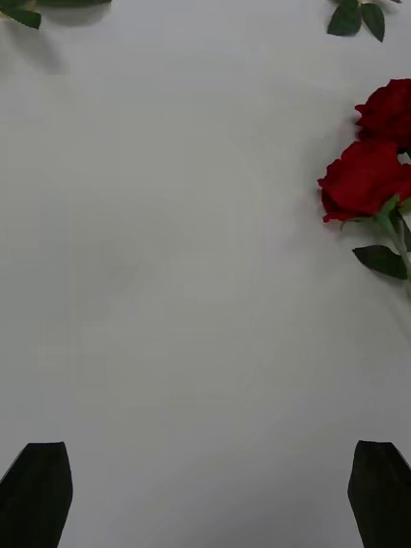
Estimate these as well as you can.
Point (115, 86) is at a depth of 32.8 cm.
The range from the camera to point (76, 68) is 32.1 cm.
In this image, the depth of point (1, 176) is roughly 27.5 cm.
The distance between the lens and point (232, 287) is 30.9 cm.
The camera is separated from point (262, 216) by 34.0 cm.
